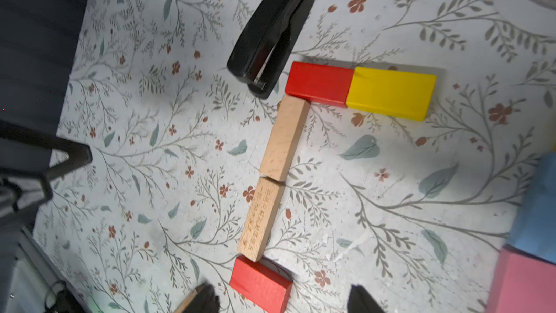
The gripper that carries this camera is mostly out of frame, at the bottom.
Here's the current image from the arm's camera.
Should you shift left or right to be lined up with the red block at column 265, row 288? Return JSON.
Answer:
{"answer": "left"}
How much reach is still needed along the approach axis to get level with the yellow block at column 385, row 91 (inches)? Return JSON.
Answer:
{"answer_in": 5.1}
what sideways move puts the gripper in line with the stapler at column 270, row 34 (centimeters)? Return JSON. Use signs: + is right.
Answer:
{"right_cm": -1.4}
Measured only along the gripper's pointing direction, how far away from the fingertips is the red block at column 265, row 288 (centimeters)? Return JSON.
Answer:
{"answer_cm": 8.5}
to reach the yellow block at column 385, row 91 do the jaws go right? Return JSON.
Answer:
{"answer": true}
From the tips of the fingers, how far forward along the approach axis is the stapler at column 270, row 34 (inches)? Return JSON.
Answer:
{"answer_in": 6.7}
